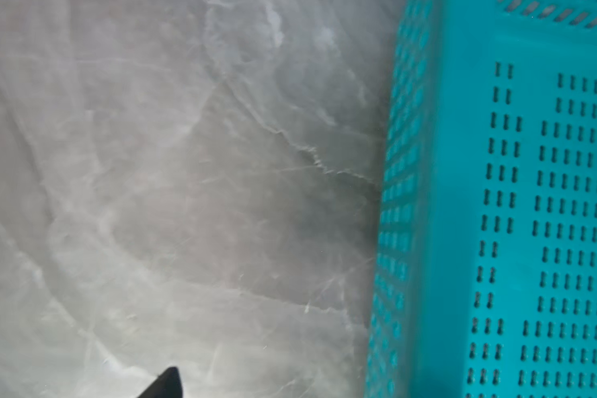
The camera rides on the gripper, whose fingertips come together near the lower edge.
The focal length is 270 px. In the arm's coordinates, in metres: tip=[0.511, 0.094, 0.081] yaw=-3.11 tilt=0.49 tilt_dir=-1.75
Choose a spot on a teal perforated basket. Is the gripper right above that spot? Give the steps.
Teal perforated basket: pixel (531, 318)
Spot straight below the gripper: (284, 323)
Error right in the picture ≈ 0.146 m
Error up in the picture ≈ 0.003 m
Picture right, in the arm's axes = (cos(yaw), sin(yaw)) = (cos(-3.11), sin(-3.11)) = (-1.000, -0.032)
Picture up, in the arm's axes = (-sin(yaw), cos(yaw)) = (0.032, -1.000)
Move = error right × picture right + error up × picture up = 0.146 × (-1.000, -0.032) + 0.003 × (0.032, -1.000) = (-0.146, -0.008) m
Goal = tip + move = (0.511, 0.094) + (-0.146, -0.008) = (0.365, 0.086) m
Length of the move = √((-0.146)² + (-0.008)²) = 0.146 m
Lined up (within 0.02 m)? 0.146 ≥ 0.02, so no
